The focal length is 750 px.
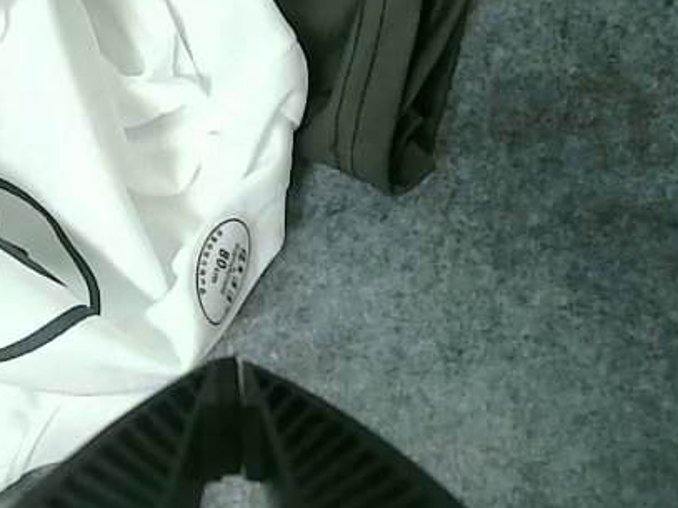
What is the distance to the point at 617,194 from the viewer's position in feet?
0.859

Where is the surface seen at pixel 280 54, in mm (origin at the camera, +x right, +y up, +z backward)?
(-18, 63, -234)

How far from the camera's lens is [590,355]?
0.262m

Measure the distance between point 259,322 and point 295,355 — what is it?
1.7 cm

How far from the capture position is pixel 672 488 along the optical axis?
262 mm

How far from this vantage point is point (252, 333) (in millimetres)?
265

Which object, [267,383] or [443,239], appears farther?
[443,239]

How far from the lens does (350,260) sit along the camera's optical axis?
0.264 m

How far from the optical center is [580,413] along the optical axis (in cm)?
26.2

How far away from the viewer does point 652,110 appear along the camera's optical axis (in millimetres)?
261

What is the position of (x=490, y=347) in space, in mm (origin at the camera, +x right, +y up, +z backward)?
(52, -32, -263)

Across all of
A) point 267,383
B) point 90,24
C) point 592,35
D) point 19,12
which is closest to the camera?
point 267,383

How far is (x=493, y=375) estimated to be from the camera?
26.3 centimetres

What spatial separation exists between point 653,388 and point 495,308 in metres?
0.058

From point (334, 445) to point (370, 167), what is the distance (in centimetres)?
13.8

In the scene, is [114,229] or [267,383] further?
[114,229]

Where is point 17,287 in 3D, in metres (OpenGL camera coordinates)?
(-0.087, -0.009, -0.199)

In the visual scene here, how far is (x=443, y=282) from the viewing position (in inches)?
10.37

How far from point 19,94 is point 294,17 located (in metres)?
0.095

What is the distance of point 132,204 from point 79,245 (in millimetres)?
23

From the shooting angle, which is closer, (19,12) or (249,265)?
(19,12)

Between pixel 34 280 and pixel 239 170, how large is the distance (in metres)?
0.070

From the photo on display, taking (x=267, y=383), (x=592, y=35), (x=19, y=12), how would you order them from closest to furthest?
(x=267, y=383) < (x=19, y=12) < (x=592, y=35)
